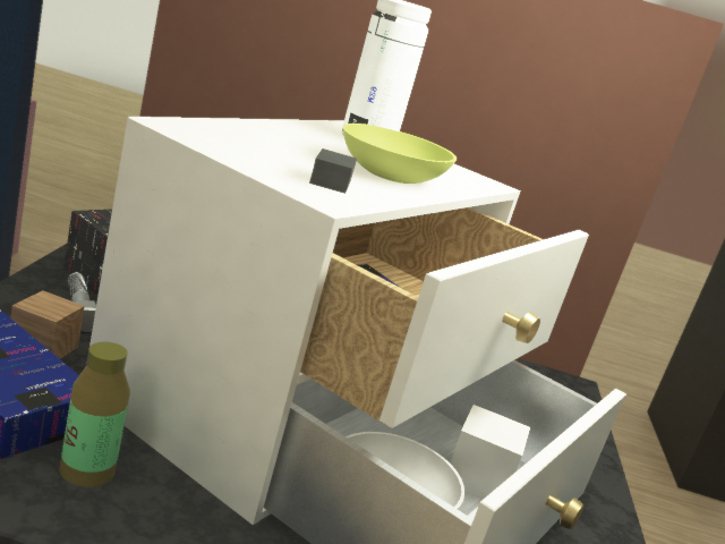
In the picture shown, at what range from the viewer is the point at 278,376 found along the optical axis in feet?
2.101

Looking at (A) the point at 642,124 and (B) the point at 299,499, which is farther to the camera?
(A) the point at 642,124

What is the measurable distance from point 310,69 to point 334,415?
58.4 cm

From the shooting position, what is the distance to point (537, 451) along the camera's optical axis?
0.860 metres

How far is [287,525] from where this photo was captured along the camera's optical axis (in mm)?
679

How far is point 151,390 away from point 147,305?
79mm

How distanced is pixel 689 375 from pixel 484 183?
196.7 centimetres

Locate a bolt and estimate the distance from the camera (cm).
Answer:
[82,298], 92.1 cm

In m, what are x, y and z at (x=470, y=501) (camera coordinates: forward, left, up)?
(0.777, -0.105, -0.222)

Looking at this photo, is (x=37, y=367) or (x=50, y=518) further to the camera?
(x=37, y=367)

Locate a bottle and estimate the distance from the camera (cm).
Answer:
[96,417], 64.7 cm

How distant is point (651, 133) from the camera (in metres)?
1.168

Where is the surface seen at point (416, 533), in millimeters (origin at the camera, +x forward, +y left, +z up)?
(603, -40, -196)

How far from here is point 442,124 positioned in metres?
1.207

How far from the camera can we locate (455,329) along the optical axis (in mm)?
620

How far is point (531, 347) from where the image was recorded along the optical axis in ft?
2.651

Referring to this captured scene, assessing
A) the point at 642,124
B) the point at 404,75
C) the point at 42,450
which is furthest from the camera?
the point at 642,124

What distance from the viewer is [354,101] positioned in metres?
0.837

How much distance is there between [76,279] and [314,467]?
46.1 cm
